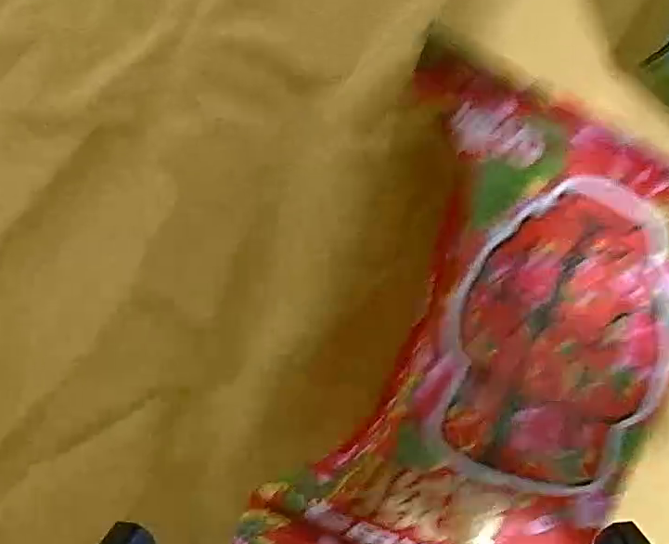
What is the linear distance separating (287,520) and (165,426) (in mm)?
32

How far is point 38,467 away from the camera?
0.111 meters

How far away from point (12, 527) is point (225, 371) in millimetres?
68

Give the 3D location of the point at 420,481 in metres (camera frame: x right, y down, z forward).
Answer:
(0.016, 0.039, 0.101)

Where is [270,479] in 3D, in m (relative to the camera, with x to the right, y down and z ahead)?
(-0.013, 0.042, 0.110)

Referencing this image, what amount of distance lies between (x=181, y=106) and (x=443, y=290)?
6.5 centimetres

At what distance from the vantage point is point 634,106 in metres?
0.113

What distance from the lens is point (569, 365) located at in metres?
0.100

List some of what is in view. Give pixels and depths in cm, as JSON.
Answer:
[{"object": "red snack bag", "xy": [515, 373], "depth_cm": 10.1}, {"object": "yellow cloth", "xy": [88, 197], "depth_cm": 11.3}]

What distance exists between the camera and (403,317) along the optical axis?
0.111 metres

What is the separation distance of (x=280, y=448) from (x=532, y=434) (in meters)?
0.050

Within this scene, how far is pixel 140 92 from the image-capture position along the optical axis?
0.114 meters

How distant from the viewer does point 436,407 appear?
0.102 metres

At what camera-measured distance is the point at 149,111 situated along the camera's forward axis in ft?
0.372

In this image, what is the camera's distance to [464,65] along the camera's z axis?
0.111 meters
